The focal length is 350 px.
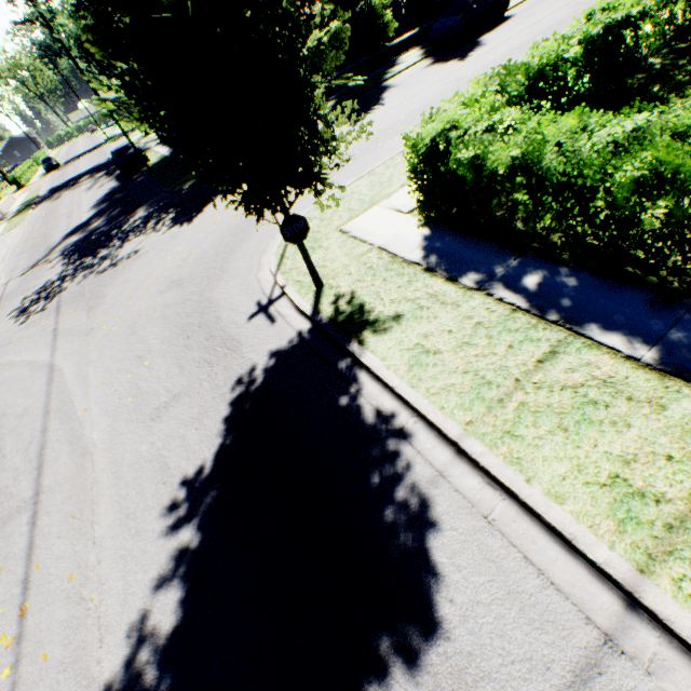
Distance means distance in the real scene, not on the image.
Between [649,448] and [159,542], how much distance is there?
5.58 meters

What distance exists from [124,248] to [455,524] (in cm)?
1483

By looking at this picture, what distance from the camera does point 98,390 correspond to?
23.7 feet

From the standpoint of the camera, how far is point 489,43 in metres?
16.4

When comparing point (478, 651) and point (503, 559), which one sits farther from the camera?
point (503, 559)

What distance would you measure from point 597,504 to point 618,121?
177 inches

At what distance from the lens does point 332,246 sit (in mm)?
7914

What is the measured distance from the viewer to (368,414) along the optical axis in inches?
185

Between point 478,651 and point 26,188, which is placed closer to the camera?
point 478,651

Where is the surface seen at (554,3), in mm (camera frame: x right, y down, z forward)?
(10658, -17432, 17625)

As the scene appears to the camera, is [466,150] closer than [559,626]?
No

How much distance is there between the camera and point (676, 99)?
748cm

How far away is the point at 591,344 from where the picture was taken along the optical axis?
4176mm

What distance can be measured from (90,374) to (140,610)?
5.69m

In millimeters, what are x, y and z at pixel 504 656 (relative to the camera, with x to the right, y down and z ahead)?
(1264, 2472, 2742)

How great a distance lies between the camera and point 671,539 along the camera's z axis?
9.19 feet

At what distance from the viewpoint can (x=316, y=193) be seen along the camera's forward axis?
18.5 feet

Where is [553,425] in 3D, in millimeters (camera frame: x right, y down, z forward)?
(2221, 859, 3691)

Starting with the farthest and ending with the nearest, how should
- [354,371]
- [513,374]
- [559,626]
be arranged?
[354,371]
[513,374]
[559,626]

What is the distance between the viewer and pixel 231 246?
10031 mm

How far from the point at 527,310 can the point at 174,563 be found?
221 inches

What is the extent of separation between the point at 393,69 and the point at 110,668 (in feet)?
81.6

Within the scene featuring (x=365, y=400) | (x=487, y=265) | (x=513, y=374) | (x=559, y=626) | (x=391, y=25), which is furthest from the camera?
(x=391, y=25)
